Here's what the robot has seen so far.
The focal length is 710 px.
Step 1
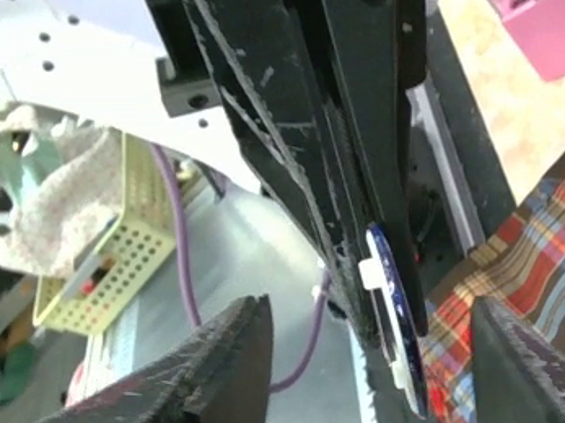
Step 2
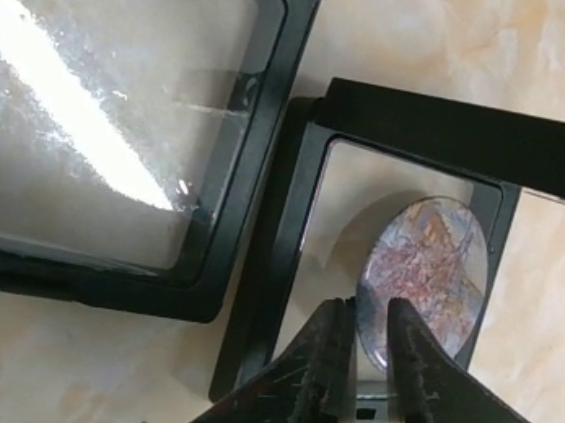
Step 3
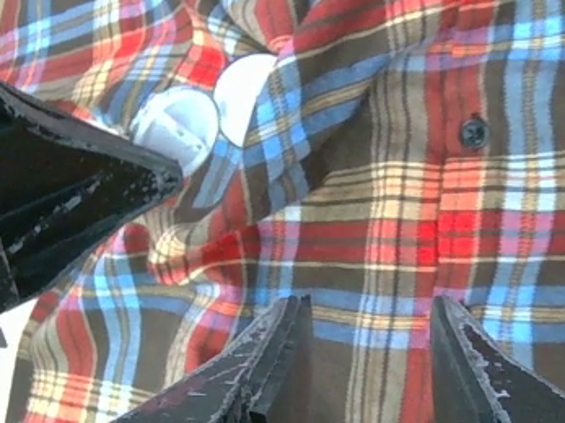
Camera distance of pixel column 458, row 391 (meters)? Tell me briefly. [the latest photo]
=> I'd say 0.099 metres.
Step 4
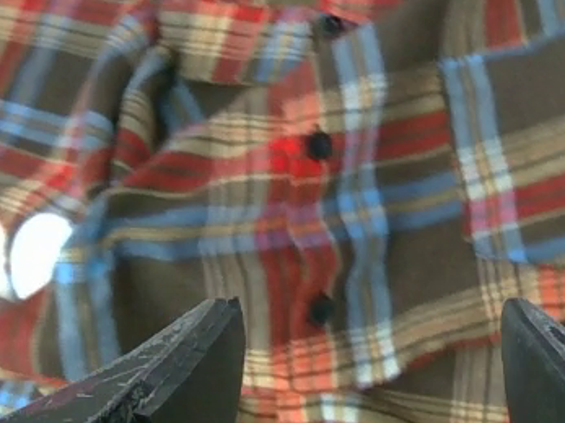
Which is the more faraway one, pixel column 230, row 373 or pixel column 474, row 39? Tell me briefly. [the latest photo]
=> Probably pixel column 474, row 39.
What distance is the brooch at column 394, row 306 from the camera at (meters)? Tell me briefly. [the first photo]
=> Close to 0.142 metres.
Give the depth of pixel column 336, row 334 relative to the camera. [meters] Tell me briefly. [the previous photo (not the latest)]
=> Maybe 0.302 metres.
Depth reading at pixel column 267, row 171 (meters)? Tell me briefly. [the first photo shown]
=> It's roughly 0.200 metres from the lens.
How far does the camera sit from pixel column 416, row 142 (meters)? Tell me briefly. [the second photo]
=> Estimated at 0.119 metres.
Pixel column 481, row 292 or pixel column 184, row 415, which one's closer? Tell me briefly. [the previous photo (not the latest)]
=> Pretty sure it's pixel column 184, row 415.
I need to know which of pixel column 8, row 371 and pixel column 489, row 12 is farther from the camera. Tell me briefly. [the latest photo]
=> Pixel column 489, row 12 is further away.
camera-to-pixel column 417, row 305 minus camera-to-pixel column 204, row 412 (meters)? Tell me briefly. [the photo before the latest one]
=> Pixel column 417, row 305 is 0.200 metres farther back.
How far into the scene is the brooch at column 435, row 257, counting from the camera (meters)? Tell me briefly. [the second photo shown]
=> Depth: 0.163 metres.
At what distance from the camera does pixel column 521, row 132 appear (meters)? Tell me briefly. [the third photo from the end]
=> 0.098 metres.
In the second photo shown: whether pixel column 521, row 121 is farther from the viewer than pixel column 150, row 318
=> no
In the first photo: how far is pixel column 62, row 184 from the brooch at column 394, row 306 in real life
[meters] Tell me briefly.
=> Estimated: 0.875 metres.
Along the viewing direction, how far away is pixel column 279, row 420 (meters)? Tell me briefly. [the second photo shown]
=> Pixel column 279, row 420 sits about 0.084 metres away.
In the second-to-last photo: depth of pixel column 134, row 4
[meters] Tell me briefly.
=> I'd say 0.428 metres.
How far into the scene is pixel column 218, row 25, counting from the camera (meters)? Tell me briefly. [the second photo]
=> The depth is 0.137 metres.
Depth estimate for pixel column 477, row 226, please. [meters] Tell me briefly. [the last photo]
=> Roughly 0.302 metres.
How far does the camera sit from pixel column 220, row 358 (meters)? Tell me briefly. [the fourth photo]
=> Roughly 0.133 metres from the viewpoint.
